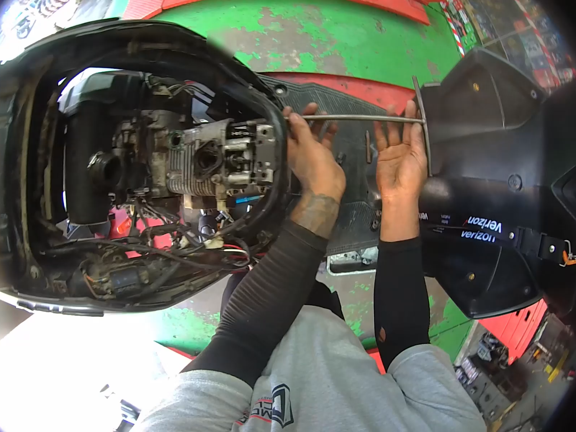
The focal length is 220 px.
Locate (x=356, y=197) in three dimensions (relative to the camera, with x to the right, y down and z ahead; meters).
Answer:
(0.166, -0.045, 0.519)

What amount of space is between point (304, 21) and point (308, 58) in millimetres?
336

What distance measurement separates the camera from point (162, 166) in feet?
1.179

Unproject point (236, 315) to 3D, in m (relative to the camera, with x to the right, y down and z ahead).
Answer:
(-0.068, 0.133, 0.269)

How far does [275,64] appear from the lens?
1104 millimetres

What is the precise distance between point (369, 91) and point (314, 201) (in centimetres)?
68.4

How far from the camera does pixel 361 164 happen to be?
50.8 cm

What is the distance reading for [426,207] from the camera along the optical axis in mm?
390

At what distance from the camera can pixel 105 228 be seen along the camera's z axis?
2.502 ft

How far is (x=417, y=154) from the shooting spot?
0.278 meters

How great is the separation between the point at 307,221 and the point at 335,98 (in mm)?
349

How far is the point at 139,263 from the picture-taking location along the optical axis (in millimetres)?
251

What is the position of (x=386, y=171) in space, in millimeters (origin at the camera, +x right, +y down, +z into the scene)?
(153, -68, 314)

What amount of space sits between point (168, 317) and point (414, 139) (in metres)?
1.787

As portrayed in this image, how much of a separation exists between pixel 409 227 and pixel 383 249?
0.180 feet

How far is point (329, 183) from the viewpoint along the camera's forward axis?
291 millimetres

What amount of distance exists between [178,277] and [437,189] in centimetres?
46.5

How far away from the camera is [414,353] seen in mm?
236
